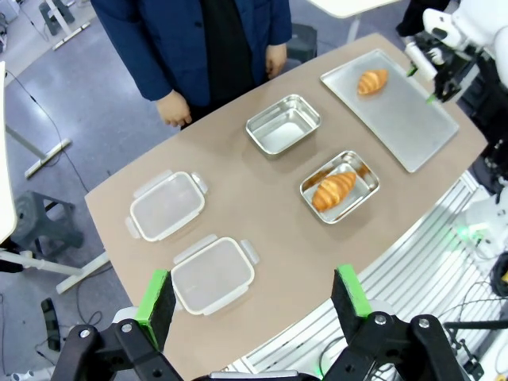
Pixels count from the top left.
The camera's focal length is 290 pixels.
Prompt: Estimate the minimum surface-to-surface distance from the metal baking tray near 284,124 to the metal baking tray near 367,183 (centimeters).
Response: 8.8

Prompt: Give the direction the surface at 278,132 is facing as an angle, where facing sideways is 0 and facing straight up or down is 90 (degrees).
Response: 88

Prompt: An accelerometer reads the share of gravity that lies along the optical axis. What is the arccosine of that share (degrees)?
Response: 20

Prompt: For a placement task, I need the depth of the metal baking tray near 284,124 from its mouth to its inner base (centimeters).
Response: 5.2

